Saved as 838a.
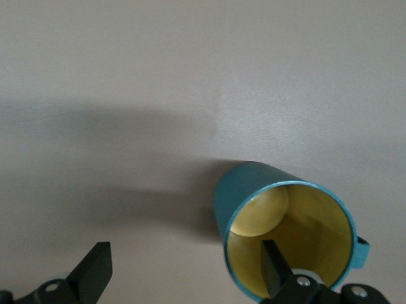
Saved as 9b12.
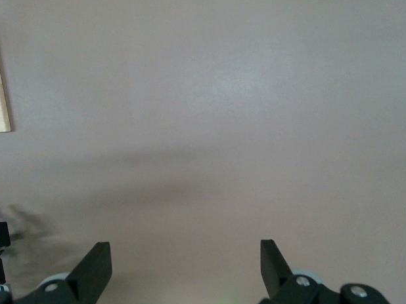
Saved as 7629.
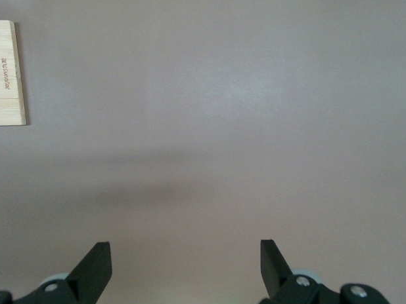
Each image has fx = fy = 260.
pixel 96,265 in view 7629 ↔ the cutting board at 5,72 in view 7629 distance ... 25.9in
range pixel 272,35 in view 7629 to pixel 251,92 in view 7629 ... 5.6in
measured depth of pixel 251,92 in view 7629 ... 24.4in
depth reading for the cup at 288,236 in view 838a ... 8.7in
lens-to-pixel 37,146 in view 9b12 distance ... 24.4in
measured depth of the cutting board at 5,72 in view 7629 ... 23.3in
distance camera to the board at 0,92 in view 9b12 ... 23.2in
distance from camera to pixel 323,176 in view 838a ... 9.8in
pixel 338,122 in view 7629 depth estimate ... 24.8in
